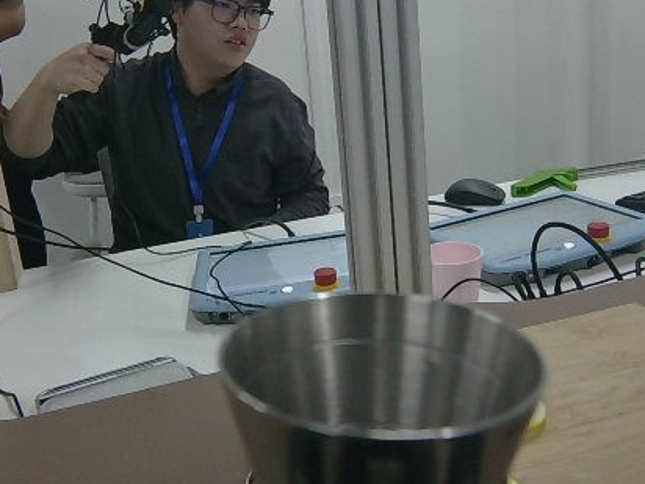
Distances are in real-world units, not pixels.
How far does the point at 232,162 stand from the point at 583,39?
63.81 inches

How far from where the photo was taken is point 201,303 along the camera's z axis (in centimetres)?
92.9

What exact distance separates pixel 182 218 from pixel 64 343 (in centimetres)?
50.0

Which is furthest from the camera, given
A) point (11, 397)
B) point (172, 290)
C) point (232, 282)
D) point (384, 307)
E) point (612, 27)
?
point (612, 27)

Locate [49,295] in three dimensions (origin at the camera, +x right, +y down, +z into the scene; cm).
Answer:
(-40.2, 7.8, 106.8)

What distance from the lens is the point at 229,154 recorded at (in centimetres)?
135.6

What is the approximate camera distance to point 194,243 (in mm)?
1232

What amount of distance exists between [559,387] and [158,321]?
23.09 inches

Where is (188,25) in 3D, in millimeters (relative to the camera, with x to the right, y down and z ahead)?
(-234, -378, 1251)

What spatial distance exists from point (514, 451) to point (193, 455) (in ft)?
1.11

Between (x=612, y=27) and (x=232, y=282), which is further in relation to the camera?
(x=612, y=27)

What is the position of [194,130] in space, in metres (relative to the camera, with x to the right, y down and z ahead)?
(-0.239, -0.208, 1.347)

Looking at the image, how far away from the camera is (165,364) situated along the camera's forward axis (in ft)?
2.48

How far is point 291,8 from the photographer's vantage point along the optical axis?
94.97 inches

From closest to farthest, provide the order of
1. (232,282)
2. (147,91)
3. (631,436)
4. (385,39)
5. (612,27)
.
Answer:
(631,436), (385,39), (232,282), (147,91), (612,27)

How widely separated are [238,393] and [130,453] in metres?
0.33

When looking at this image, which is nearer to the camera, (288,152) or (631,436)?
(631,436)

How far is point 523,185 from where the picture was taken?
1326 mm

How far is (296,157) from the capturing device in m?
1.40

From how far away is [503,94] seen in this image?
275.9 cm

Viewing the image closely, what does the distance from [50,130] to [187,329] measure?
1.821 ft

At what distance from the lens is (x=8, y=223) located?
1111 millimetres

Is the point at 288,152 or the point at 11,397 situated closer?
the point at 11,397
